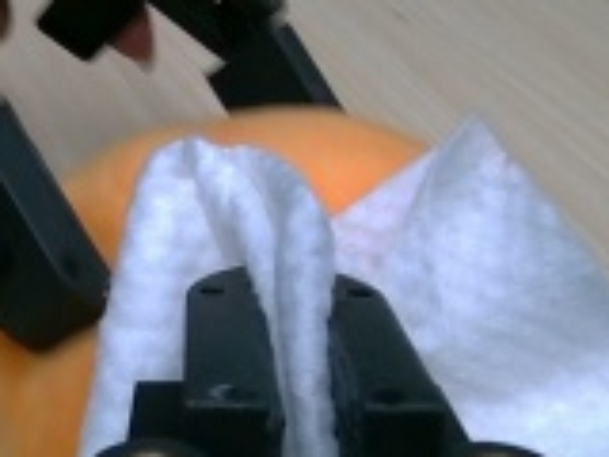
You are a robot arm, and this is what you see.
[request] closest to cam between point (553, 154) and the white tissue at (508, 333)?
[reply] The white tissue at (508, 333).
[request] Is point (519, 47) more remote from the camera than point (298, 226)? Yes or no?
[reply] Yes.
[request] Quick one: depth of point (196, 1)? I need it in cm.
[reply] About 19 cm.
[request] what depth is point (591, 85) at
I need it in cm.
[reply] About 41 cm.
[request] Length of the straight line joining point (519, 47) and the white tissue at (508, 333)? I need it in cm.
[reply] About 35 cm.
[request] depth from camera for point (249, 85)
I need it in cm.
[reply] About 19 cm.
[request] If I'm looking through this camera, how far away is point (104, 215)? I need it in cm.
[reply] About 14 cm.
